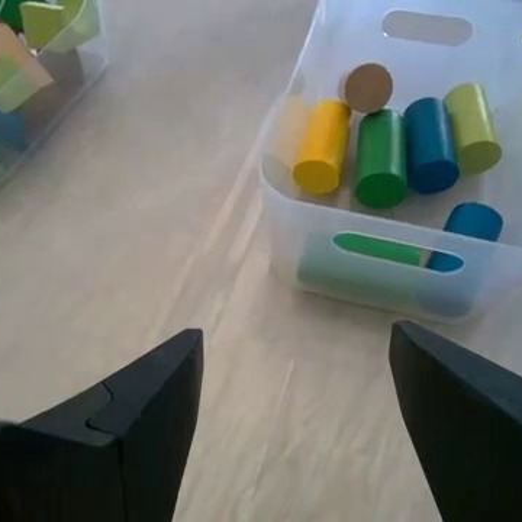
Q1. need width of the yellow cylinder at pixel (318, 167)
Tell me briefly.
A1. About 1.1 inches across.

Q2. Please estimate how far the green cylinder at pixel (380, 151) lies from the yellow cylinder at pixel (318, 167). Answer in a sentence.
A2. I'd say 1.5 inches.

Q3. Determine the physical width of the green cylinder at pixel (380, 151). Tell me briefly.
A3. Something like 1.1 inches.

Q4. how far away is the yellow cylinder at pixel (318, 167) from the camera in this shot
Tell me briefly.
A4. Close to 11.2 inches.

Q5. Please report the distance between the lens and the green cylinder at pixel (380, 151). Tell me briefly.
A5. Approximately 11.1 inches.

